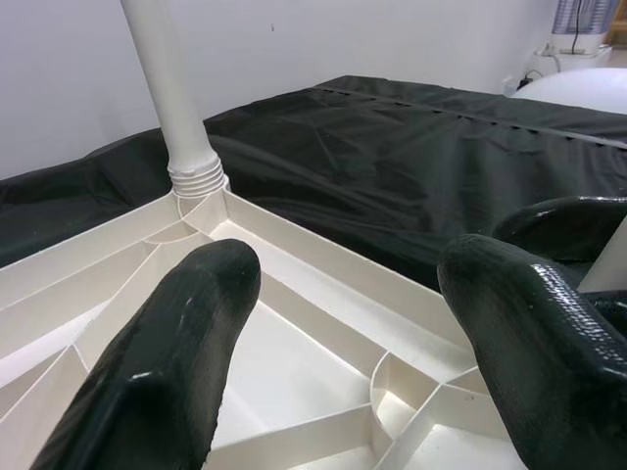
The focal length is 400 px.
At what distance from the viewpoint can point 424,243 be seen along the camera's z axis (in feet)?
1.092

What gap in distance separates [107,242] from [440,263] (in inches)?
12.19

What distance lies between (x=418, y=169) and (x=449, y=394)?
0.314m

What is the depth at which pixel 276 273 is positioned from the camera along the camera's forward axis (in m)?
0.300

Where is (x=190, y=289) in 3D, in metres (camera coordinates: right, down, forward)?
(-0.022, 0.010, 0.071)

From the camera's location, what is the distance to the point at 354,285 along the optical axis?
0.906 ft

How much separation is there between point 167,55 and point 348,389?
0.880ft

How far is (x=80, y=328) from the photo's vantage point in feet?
0.916

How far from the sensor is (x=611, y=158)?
445 millimetres

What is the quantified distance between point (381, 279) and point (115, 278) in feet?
0.662

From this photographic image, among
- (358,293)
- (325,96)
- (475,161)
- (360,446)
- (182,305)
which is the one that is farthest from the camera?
(325,96)

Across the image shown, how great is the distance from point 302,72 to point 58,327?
2.276ft

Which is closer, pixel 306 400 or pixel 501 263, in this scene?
pixel 501 263

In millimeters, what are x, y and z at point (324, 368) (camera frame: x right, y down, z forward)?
(5, 76, 228)

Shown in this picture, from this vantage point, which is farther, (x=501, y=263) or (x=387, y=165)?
(x=387, y=165)

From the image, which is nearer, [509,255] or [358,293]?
[509,255]

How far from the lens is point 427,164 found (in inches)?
18.41

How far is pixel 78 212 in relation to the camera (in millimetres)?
425

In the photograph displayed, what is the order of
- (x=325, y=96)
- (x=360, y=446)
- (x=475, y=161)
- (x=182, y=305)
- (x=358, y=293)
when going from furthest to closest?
(x=325, y=96) → (x=475, y=161) → (x=358, y=293) → (x=360, y=446) → (x=182, y=305)

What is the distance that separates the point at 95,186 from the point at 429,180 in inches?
15.53

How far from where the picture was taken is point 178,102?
1.042ft

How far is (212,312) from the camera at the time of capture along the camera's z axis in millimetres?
70

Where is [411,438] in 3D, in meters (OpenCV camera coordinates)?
(0.043, 0.092, 0.181)
